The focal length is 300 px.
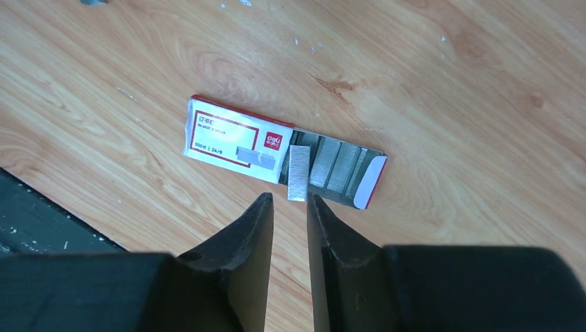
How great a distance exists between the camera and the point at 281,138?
18.4cm

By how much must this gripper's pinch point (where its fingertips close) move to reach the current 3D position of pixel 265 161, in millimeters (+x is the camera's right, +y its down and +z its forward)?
(-10, -20, 40)

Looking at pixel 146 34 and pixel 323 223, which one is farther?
pixel 146 34

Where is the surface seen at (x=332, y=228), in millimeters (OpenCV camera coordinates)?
(13, 20, 94)

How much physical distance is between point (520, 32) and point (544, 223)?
11.8 centimetres

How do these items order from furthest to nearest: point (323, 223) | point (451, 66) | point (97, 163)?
1. point (97, 163)
2. point (451, 66)
3. point (323, 223)

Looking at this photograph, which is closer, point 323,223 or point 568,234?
point 323,223

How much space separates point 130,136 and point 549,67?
0.263 m

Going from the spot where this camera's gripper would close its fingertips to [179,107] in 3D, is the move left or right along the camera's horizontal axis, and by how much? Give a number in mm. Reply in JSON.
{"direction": "left", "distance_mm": 69}

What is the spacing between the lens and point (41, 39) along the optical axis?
0.200 m

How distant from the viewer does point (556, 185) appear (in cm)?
17.8

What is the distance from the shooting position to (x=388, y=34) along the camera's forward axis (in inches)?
6.59

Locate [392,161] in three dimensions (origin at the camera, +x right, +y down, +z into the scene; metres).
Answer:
(0.066, -0.002, 0.189)

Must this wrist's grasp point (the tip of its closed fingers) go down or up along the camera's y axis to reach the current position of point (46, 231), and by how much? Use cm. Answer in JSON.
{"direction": "down", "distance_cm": 3.9}

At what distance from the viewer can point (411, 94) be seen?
17.5 centimetres

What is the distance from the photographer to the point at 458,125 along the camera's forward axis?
17.6cm

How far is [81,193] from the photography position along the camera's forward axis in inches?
9.20

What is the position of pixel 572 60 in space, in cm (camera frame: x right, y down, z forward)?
(15.1, -5.6, 15.8)

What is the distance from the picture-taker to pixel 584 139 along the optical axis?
0.553 feet

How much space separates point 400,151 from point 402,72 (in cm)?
4.7

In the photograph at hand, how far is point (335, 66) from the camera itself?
0.177 m

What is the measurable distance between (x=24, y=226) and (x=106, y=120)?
13.3cm

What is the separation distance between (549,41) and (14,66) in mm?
338

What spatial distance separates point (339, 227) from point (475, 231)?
0.147m

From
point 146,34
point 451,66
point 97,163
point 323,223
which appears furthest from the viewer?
point 97,163

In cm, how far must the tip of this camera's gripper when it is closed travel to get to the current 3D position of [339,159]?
5.7
